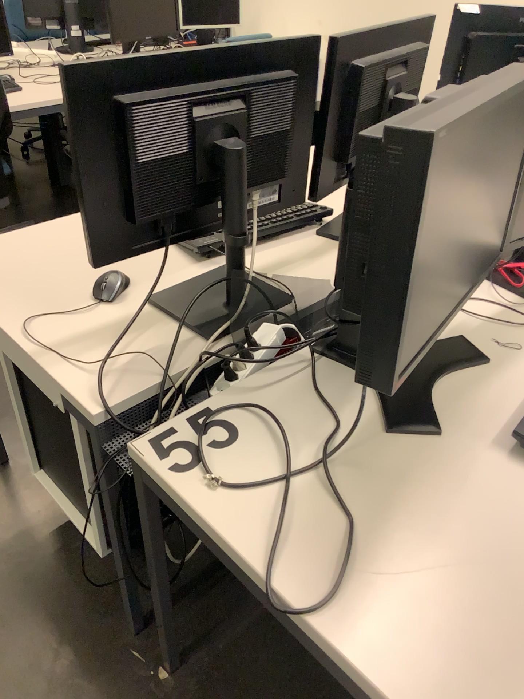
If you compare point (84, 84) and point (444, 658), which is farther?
point (84, 84)

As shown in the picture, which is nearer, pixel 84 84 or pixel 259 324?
pixel 84 84

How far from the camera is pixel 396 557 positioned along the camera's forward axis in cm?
78

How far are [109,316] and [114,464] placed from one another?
0.35 meters

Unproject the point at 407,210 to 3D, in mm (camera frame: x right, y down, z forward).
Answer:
(169, -153, 673)

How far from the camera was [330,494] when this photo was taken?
0.87 meters

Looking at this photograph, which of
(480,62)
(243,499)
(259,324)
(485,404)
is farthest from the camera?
(480,62)

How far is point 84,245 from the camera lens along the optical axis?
113 centimetres

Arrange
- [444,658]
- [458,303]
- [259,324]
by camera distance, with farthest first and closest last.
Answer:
[458,303]
[259,324]
[444,658]

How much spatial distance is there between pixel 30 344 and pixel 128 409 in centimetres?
28

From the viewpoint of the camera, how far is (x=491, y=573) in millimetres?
771

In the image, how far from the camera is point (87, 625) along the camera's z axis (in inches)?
56.6

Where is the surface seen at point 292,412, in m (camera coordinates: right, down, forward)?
(0.05, 0.12, 1.02)

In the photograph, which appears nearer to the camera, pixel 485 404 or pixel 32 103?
pixel 485 404

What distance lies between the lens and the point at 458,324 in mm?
1267

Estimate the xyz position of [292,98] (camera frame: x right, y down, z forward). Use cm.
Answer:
(6, -50, 120)

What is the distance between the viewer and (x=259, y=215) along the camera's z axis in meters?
1.57

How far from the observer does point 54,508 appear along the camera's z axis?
1693mm

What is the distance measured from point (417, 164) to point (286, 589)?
541mm

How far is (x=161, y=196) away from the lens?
110 cm

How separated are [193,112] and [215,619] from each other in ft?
3.89

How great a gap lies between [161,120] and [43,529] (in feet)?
3.94

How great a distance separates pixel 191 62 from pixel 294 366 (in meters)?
0.58
